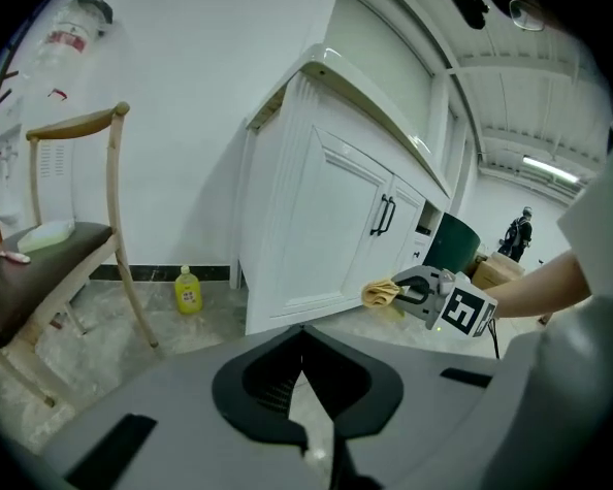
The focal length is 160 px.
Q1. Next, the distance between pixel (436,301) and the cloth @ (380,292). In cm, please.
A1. 10.0

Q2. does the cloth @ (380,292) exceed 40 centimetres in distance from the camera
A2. No.

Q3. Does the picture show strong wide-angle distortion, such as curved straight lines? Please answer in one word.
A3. Yes

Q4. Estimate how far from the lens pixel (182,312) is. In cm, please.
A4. 49.8

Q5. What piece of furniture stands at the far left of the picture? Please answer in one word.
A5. Chair

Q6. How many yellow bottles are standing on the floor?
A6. There is one yellow bottle standing on the floor.

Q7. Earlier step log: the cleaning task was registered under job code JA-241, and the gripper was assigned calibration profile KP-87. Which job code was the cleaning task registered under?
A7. The cleaning task was registered under job code JA-241.

